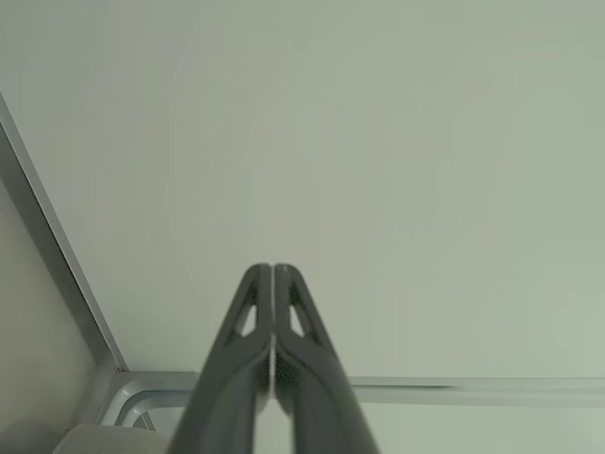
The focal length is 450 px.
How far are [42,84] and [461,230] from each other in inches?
23.00

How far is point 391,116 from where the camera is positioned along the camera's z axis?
22.05 inches

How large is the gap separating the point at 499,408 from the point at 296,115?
65.4cm

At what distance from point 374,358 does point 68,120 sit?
620 millimetres

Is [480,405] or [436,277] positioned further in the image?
[480,405]

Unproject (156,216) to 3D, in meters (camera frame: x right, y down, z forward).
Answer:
(-0.214, -0.015, 0.653)

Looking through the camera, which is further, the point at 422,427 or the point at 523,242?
the point at 422,427

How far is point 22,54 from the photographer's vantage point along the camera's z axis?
0.53m

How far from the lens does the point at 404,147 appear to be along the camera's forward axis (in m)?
0.58

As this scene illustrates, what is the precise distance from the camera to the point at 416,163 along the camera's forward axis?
0.59m

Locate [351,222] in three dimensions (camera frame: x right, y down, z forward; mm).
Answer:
(69, -6, 648)

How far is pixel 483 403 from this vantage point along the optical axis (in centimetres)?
83.0

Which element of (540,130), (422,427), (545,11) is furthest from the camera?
(422,427)

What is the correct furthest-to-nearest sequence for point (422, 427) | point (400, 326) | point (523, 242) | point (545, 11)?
point (422, 427) → point (400, 326) → point (523, 242) → point (545, 11)

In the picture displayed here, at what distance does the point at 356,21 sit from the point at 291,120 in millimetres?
131

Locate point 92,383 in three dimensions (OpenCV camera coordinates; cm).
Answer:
(-42.7, 32.0, 86.9)

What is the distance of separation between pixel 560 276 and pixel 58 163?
2.400 ft

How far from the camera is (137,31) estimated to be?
1.683ft

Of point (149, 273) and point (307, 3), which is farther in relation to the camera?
point (149, 273)

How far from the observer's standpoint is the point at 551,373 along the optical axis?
2.613ft

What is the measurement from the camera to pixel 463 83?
1.750ft

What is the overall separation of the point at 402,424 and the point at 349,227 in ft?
1.54

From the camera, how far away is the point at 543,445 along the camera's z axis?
88.7 cm
